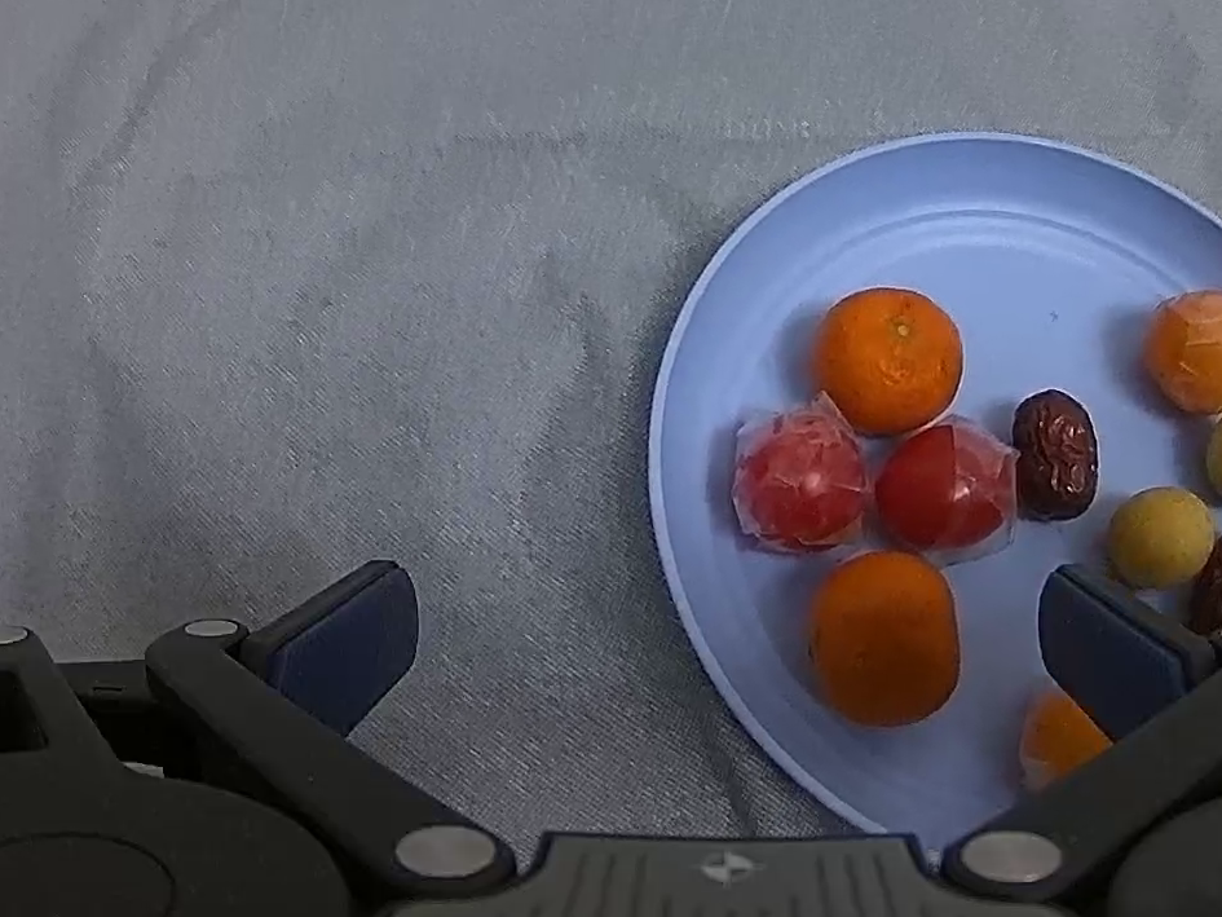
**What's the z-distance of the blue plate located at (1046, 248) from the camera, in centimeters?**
27.1 centimeters

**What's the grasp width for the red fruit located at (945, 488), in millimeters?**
32 millimeters

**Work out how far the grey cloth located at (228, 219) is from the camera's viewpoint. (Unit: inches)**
9.9 inches

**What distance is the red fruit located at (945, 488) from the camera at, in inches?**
8.2 inches

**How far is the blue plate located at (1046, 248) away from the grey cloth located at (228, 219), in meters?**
0.239 meters

